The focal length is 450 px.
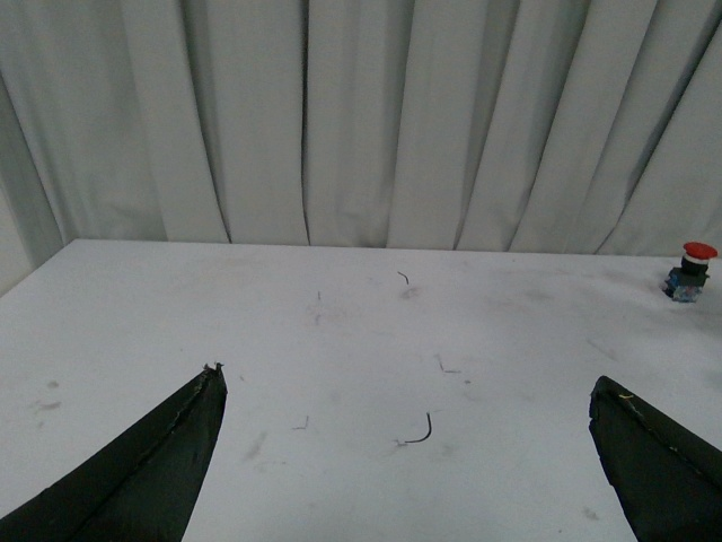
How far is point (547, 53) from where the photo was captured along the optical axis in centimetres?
54.4

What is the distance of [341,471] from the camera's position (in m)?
0.367

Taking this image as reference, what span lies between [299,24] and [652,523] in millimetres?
565

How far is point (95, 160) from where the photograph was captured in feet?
2.036

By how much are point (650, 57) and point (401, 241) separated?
388mm

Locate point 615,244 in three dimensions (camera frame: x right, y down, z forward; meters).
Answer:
(0.400, -0.052, 0.703)

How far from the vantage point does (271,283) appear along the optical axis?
61.0 centimetres

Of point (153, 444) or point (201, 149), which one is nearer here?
point (153, 444)

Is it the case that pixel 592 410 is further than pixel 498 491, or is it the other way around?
pixel 498 491

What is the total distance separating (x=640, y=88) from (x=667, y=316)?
291mm

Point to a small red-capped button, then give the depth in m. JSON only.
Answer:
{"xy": [690, 269], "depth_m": 0.589}

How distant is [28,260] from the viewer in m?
0.618

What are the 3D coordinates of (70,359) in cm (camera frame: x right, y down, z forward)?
(-30.9, 8.7, 47.3)

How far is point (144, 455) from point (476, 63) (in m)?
0.579

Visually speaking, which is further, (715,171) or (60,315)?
(715,171)

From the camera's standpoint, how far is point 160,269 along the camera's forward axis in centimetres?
63.1

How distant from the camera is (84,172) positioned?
63.1 centimetres

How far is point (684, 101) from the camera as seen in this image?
56.5cm
